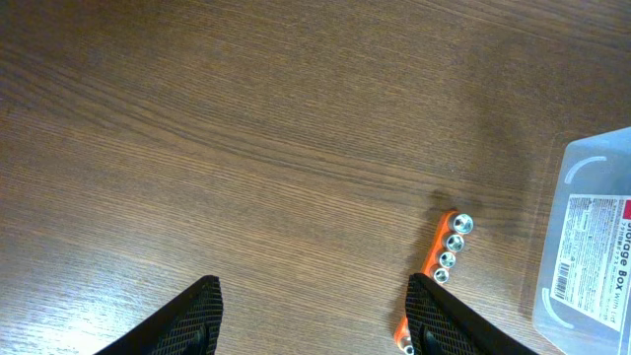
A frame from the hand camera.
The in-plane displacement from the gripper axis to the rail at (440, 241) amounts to 10.1cm to the right and 8.8cm down.
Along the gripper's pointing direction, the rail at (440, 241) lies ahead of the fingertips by 14.1cm.
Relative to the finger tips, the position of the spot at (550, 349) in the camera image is lower.
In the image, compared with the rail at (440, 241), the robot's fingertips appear lower.
